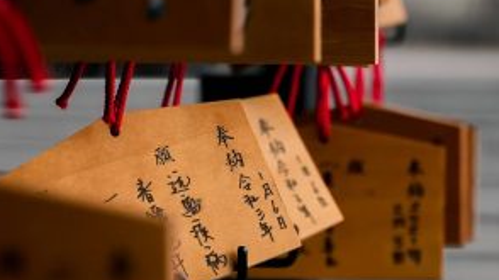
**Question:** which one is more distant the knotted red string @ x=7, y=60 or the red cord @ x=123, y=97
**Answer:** The red cord is further.

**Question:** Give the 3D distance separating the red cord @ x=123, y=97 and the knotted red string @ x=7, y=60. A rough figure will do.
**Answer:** I'd say 16 cm.

